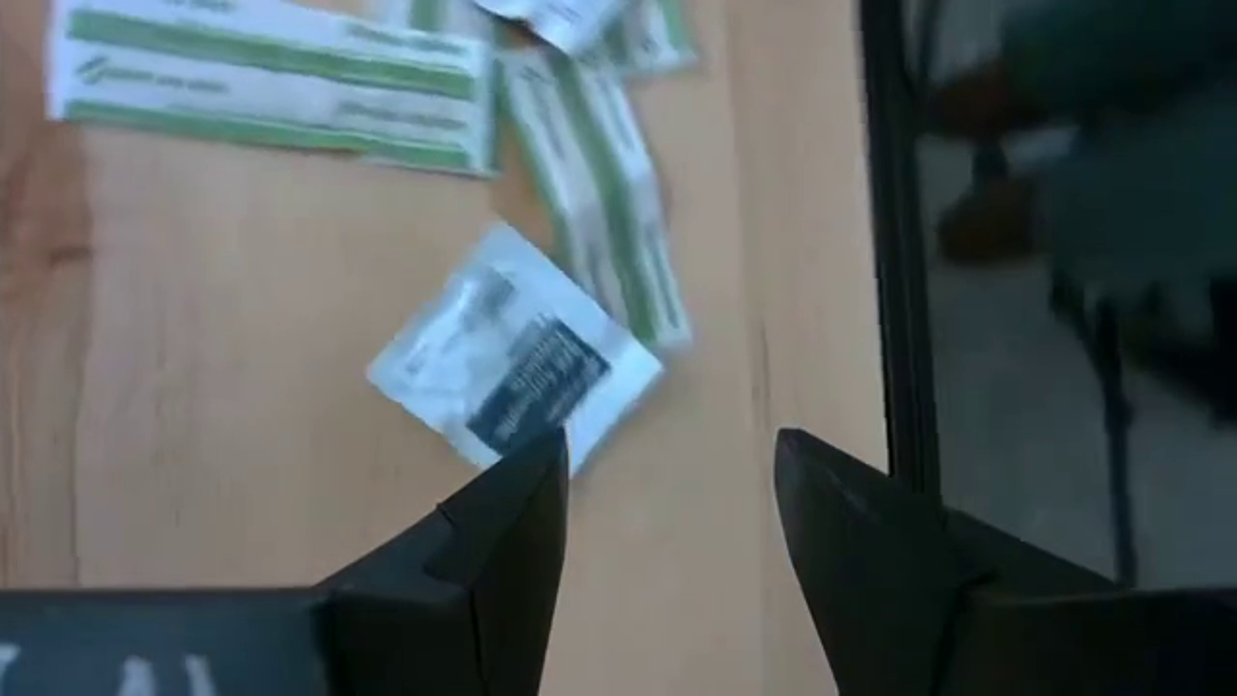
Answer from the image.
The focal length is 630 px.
Rotating the picture 90 degrees counterclockwise, which would sit farther left, the wipe packet at 509,364 or the green-and-white bandage strip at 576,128?
the green-and-white bandage strip
With a dark bar growing down from the image's top, would the wipe packet at 509,364 stay uncovered longer than the green-and-white bandage strip?
yes
